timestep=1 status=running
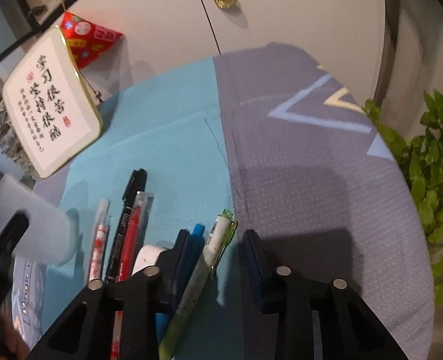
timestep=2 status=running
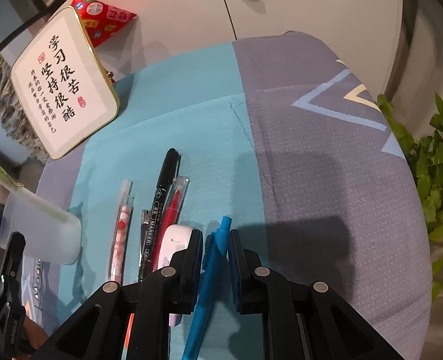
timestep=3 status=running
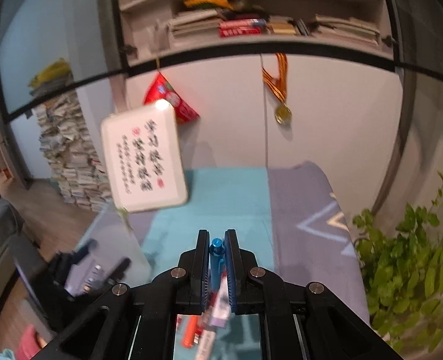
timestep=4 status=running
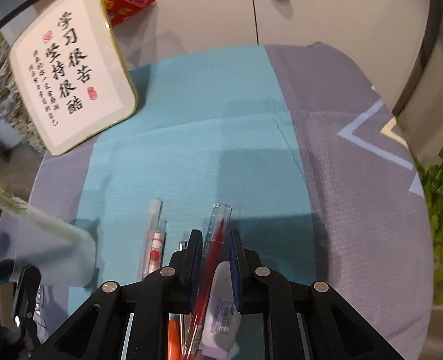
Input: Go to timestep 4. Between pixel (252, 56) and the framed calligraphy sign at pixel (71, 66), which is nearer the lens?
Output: the framed calligraphy sign at pixel (71, 66)
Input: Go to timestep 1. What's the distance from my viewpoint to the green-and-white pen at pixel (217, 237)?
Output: 122 mm
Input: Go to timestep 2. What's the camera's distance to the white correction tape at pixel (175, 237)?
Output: 131 mm
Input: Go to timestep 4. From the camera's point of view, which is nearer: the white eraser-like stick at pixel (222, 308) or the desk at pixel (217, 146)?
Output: the white eraser-like stick
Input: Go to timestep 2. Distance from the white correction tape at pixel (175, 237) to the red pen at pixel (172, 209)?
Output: 30 mm
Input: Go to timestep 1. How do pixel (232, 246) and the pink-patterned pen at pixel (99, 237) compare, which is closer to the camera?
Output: pixel (232, 246)
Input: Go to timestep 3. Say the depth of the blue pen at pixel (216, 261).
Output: 117 mm
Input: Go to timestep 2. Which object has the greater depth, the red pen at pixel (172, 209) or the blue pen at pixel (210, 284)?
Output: the red pen
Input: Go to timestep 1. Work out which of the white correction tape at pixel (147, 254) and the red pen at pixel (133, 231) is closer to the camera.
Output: the white correction tape
